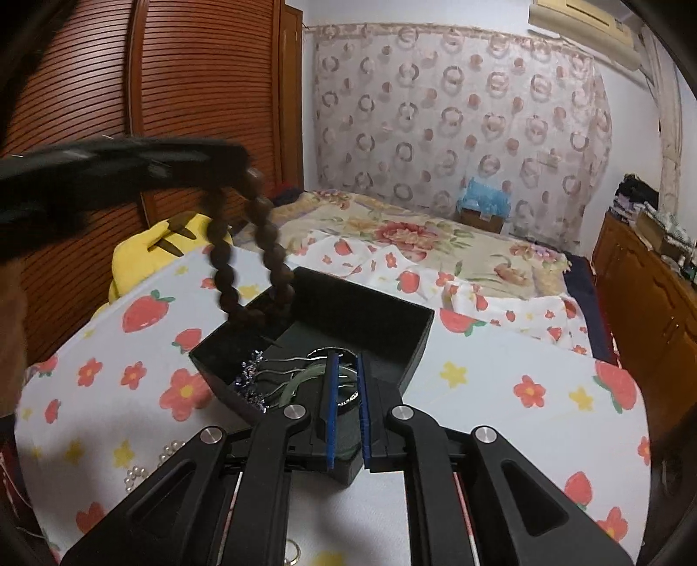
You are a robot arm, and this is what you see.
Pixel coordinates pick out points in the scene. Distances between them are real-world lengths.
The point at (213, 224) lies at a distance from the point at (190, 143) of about 0.038 meters.
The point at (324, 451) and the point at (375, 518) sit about 0.110 meters from each other.
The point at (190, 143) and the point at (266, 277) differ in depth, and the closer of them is the point at (190, 143).
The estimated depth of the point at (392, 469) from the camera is 0.068 meters.
